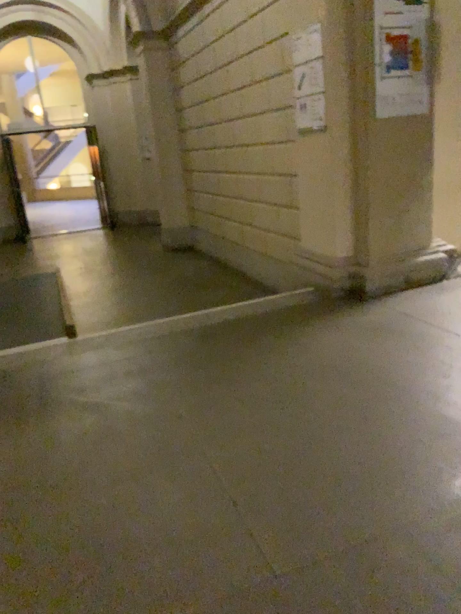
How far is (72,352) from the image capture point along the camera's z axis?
10.3 ft

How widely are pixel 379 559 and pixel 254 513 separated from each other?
1.33 feet

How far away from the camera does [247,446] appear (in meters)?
2.03

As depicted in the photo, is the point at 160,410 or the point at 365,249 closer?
the point at 160,410

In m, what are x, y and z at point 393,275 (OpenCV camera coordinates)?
(1.19, -0.18, 3.72)

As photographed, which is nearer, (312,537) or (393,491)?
(312,537)

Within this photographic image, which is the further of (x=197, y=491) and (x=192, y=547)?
(x=197, y=491)

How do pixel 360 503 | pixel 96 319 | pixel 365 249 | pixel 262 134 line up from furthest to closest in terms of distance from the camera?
1. pixel 262 134
2. pixel 96 319
3. pixel 365 249
4. pixel 360 503

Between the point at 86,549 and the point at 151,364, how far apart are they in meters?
1.36

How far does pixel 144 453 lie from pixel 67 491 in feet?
1.05

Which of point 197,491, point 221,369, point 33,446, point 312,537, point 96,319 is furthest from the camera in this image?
point 96,319

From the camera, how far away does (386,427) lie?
81.1 inches

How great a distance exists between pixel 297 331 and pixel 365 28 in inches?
79.6

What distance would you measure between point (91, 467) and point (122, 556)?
0.52 meters

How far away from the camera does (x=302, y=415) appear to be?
2213 mm

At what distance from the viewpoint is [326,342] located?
2.93 meters

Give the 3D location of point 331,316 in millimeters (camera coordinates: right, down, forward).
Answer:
(660, 106, 3340)

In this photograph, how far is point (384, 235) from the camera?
368 cm

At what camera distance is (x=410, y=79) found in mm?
3432

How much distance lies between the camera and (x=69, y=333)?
379 cm

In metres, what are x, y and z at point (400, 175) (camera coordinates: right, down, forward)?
(1.20, -0.88, 3.61)

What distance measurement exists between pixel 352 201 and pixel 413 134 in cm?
60

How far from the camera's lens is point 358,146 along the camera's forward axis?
355 cm
